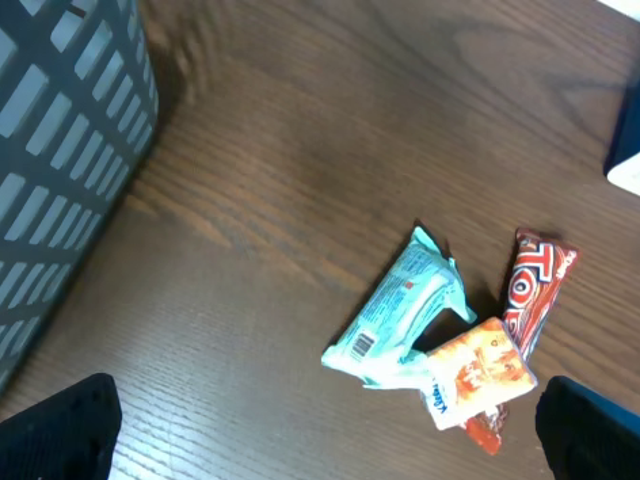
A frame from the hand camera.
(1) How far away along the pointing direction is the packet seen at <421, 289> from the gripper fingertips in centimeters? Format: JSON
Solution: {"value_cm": 19.8}
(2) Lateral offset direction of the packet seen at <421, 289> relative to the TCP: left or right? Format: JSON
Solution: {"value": "right"}
